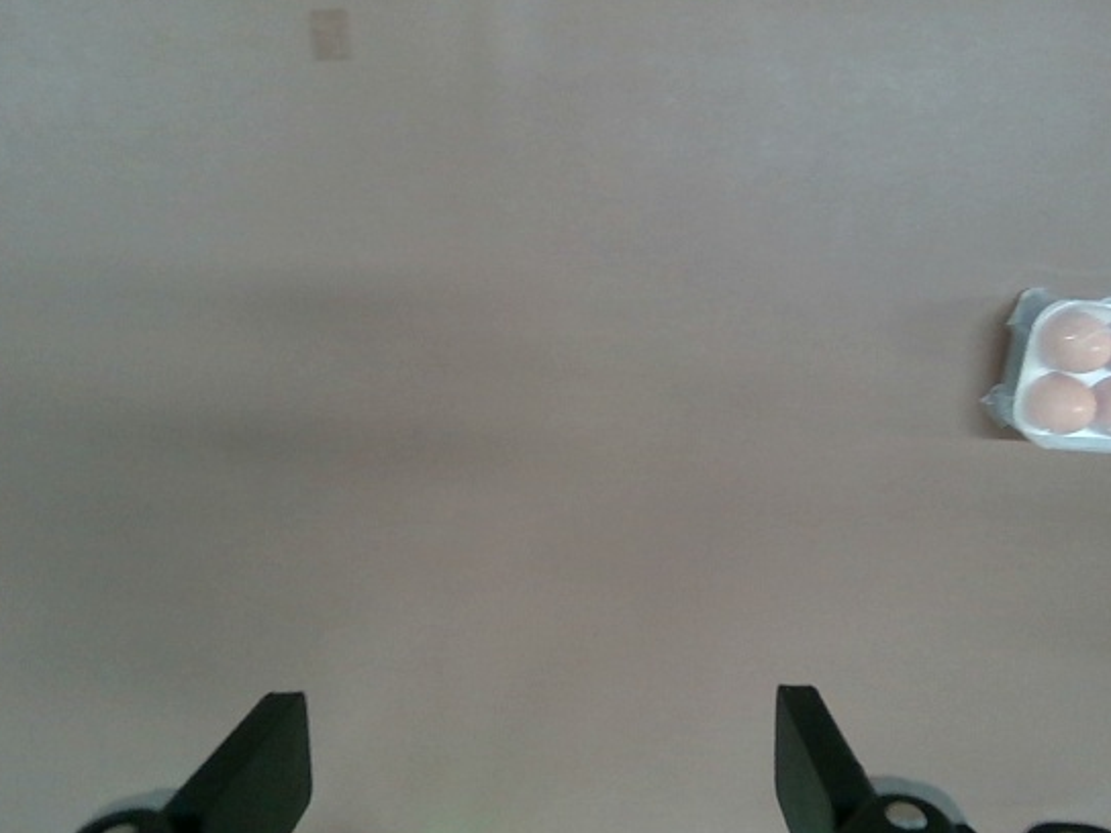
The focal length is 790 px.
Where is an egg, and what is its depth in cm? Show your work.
Location: (1060, 401)
Edge pixels: (1053, 432), (1067, 377)
Size in the image = √((1067 - 1053)² + (432 - 377)²) = 57 px
Actual size ≈ 3.9 cm
Depth = focal length · actual size / size in the image = 790 · 3.9 / 57 = 54.1 cm
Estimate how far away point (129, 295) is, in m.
0.534
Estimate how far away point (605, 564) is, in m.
0.606
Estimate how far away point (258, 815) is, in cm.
12.7
